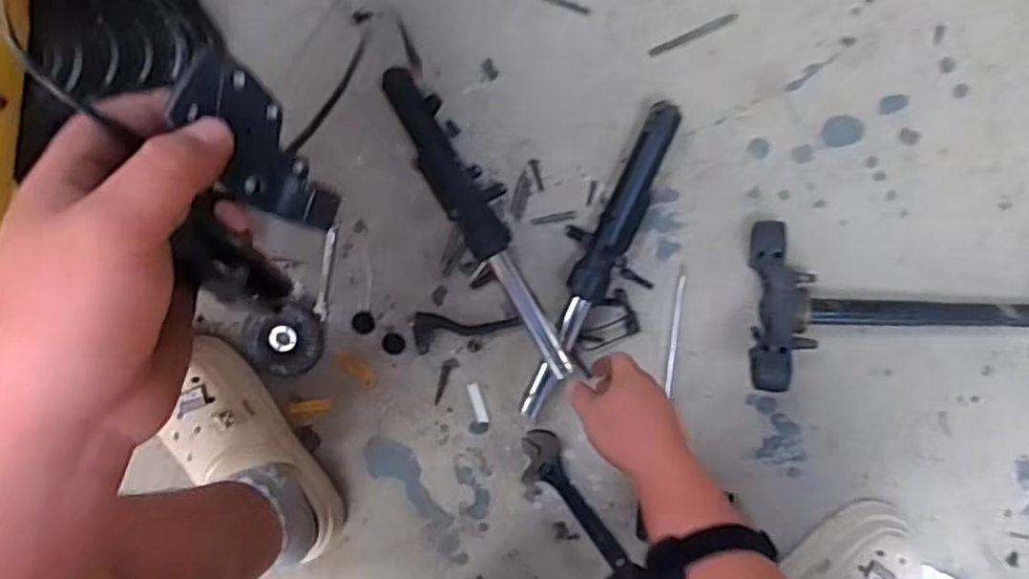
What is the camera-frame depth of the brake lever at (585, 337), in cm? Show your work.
Edge pixels: (414, 340), (637, 316)
Real span parallel to the image plane ~ 24.4 cm
Span in pixels = sqrt((637 - 414)**2 + (340 - 316)**2) = 224 px
Focal length ~ 690 px
Distance = focal length * real span / span in pixels = 690 * 24.4 / 224 = 75.2 cm
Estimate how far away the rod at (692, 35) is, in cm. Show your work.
Edge pixels: (648, 54), (738, 14)
Real span parallel to the image plane ~ 10.1 cm
Span in pixels = sqrt((738 - 648)**2 + (54 - 14)**2) = 98 px
Distance = focal length * real span / span in pixels = 690 * 10.1 / 98 = 71.1 cm
